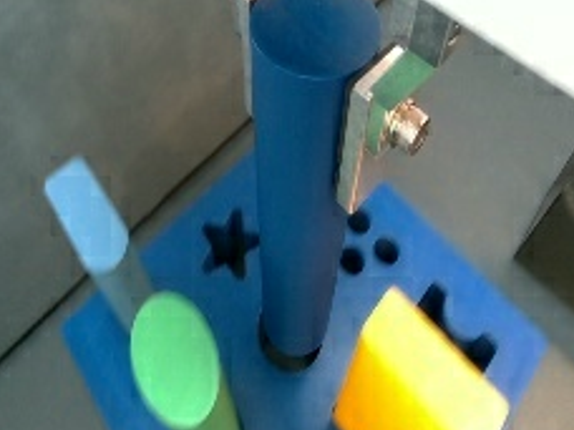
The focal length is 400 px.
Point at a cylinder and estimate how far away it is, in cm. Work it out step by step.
Position in the image: (177, 368)
Opposite edges: (144, 401), (223, 376)
Span in the image = sqrt((223 - 144)^2 + (401 - 376)^2) = 83 px
Actual span: about 2.9 cm
Distance = focal length * actual span / span in the image = 400 * 2.9 / 83 = 14.0 cm
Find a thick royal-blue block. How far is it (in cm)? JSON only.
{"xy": [310, 36], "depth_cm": 12.1}
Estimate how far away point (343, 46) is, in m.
0.119
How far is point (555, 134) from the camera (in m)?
0.402
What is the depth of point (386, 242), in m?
0.292
